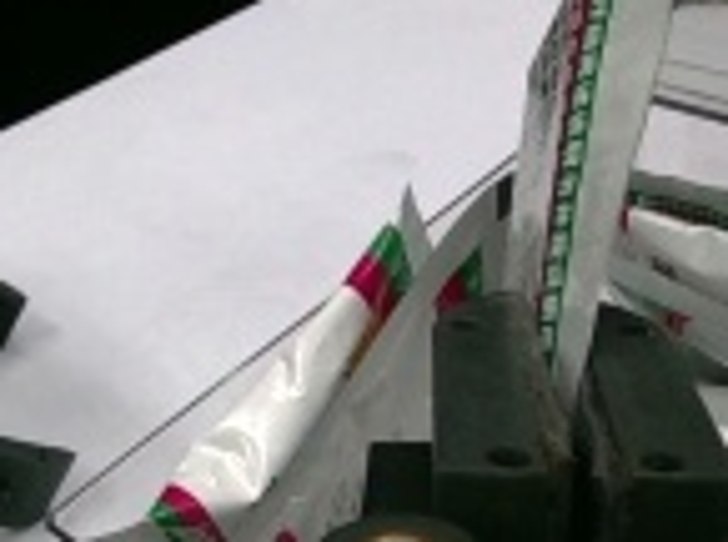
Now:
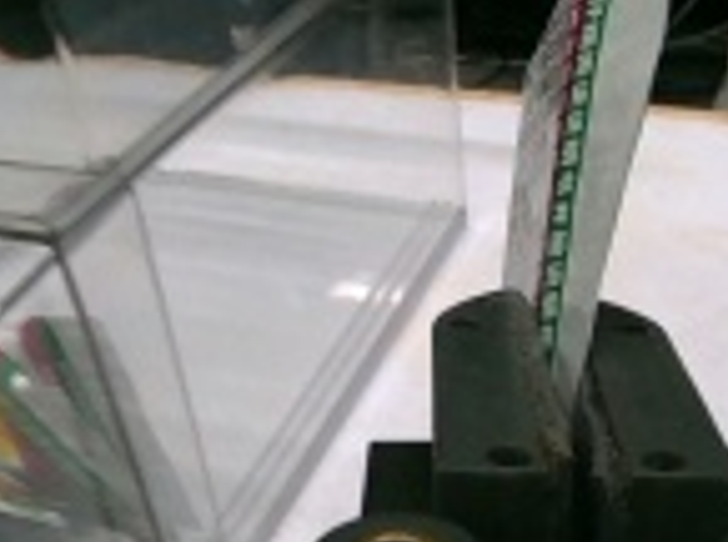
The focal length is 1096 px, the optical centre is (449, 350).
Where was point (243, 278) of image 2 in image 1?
out of view
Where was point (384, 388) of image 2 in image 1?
out of view
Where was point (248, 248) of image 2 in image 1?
out of view
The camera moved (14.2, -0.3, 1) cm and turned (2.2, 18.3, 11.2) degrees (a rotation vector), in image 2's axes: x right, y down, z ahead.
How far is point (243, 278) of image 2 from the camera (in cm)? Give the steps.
Match in image 1: out of view, so can't triangulate
Depth ≈ 23.8 cm
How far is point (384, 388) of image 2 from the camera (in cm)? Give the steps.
Match in image 1: out of view, so can't triangulate
Depth ≈ 30.9 cm
